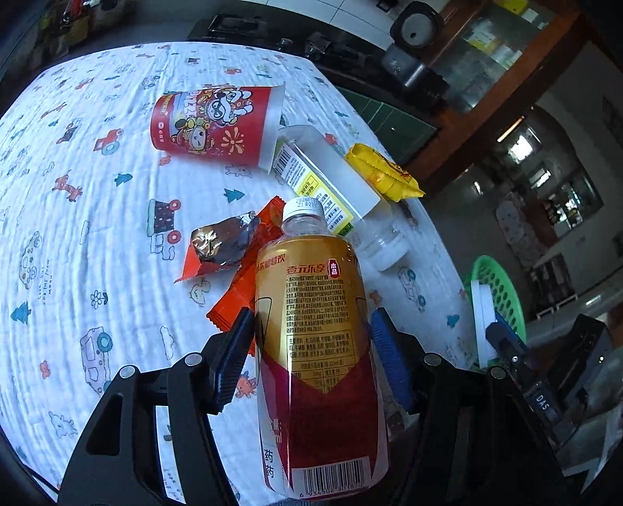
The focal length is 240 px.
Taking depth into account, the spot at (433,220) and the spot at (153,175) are two hundred eleven centimetres apart.
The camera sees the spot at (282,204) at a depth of twenty-one centimetres.
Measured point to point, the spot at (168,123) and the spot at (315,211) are fifteen centimetres apart.
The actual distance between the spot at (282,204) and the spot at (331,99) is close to thirty-four centimetres.
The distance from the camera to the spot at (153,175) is eighteen centimetres.
